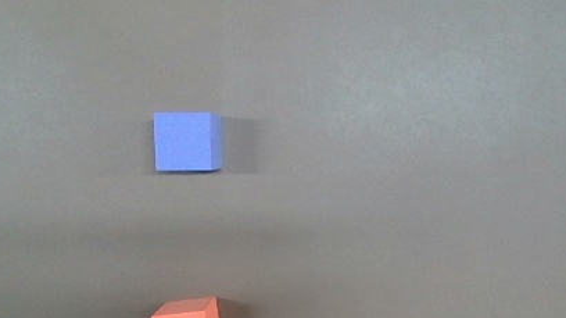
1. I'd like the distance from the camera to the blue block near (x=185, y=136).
55.6cm
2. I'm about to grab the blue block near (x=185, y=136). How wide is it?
7.0cm
